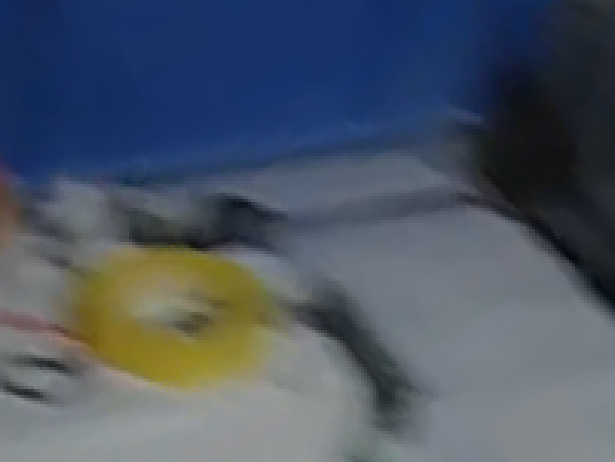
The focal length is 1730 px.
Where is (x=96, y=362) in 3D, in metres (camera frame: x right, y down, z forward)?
(-0.061, 0.038, 0.498)

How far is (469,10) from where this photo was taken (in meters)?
0.696

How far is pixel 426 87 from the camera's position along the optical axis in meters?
0.713

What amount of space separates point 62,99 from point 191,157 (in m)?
0.071

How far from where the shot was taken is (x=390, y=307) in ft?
1.947

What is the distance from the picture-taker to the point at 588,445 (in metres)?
0.552

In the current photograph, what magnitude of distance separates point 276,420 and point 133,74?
0.636 feet

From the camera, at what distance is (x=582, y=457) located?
54.8cm

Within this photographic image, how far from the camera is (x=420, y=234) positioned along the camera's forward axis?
25.57 inches

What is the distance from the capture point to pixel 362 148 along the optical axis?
2.367 feet

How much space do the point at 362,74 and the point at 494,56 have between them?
0.059 m

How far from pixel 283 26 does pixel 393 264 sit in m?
0.107

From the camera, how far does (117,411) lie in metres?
0.489

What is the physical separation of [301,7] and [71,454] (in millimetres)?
242

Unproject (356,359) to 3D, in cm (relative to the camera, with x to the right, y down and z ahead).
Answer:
(1.5, 3.9, 53.0)

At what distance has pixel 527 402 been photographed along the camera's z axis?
22.19 inches

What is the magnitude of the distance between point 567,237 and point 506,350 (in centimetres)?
10.0

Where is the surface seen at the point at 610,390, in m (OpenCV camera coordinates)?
(0.099, 0.052, 0.580)
